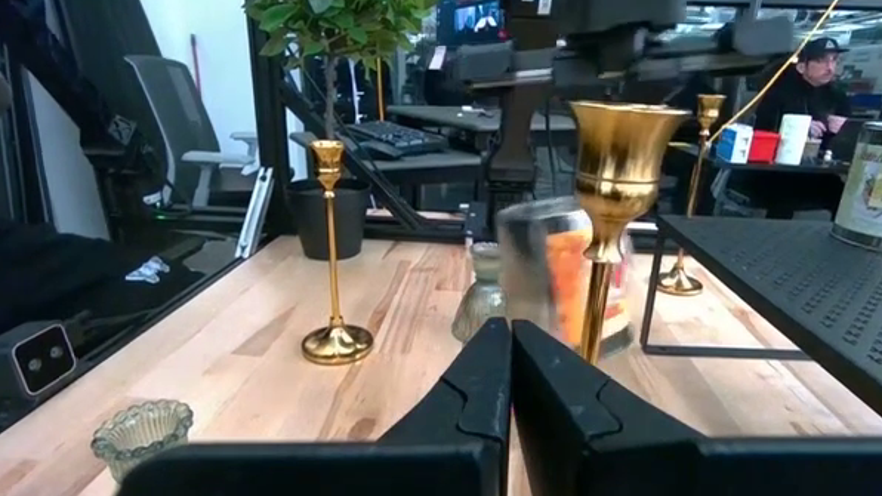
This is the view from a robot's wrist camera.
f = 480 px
To aim the TCP right at the tall brass candlestick near (338, 344), is that up or down in the image?

Down.

does the tool need to go right to center on the tall brass candlestick near (338, 344)

No.

Give the along-axis distance from the fingertip plane to the tall brass candlestick near (338, 344).

0.297m.

